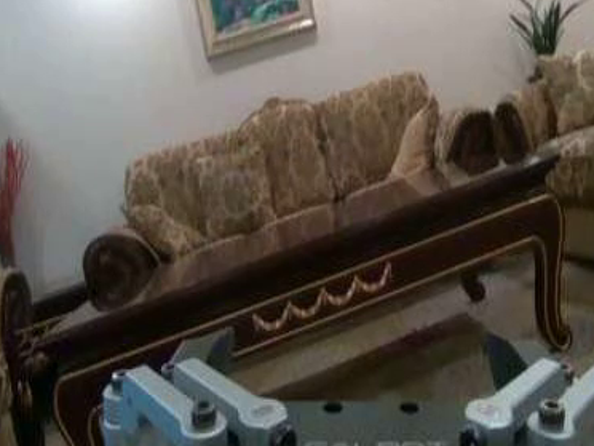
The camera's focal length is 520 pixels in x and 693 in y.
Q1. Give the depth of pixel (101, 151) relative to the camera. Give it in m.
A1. Pixel (101, 151) sits about 3.61m away.

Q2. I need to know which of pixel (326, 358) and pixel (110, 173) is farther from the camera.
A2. Pixel (110, 173).

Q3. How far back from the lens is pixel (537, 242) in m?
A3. About 1.71m.

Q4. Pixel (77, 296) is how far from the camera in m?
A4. Roughly 2.78m from the viewpoint.

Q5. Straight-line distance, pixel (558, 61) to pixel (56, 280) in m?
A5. It comes to 3.25m.

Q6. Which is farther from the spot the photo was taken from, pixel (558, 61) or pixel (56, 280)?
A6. Pixel (56, 280) is deeper.

